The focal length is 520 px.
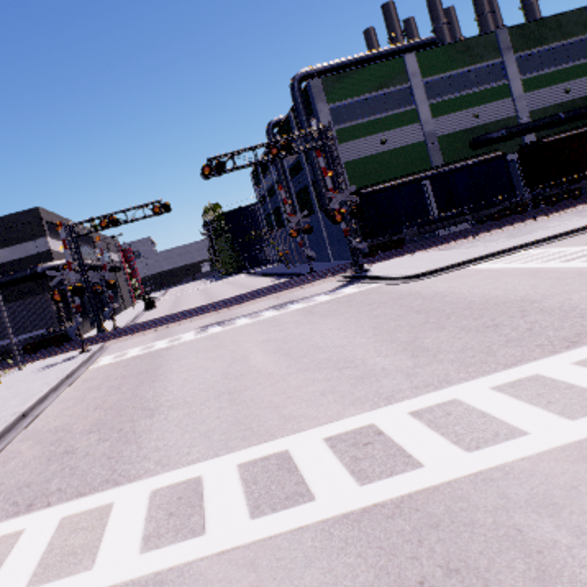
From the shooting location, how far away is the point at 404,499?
6.17 metres

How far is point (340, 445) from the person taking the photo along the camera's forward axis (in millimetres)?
8074

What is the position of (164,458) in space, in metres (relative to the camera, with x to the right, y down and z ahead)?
(-2.35, 2.96, 9.25)

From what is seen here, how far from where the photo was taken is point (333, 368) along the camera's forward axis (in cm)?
1264

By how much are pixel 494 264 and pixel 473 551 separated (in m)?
19.1

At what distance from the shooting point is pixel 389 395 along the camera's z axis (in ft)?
32.0

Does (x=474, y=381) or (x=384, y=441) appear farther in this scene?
(x=474, y=381)

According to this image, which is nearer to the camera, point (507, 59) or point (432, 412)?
point (432, 412)

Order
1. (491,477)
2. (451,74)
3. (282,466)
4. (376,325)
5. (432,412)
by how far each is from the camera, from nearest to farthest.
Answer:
1. (491,477)
2. (282,466)
3. (432,412)
4. (376,325)
5. (451,74)

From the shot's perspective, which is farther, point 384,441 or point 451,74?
point 451,74

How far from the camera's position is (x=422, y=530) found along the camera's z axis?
552 cm

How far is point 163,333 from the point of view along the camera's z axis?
98.7 ft

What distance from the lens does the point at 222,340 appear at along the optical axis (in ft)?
70.6

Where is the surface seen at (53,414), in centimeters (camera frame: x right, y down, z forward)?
(-747, 374, 1543)

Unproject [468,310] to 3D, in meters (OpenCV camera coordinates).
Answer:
(4.65, 0.46, 15.22)

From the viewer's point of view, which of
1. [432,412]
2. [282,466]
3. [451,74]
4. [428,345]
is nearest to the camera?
[282,466]

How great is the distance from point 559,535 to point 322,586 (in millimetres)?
2134

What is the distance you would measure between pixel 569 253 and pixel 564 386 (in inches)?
544

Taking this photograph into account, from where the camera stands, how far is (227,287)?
203ft

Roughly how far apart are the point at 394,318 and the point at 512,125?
35.8 metres

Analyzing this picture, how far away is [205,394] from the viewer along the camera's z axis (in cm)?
1316

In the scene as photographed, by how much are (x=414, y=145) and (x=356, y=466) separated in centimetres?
4073

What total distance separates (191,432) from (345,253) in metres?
37.7
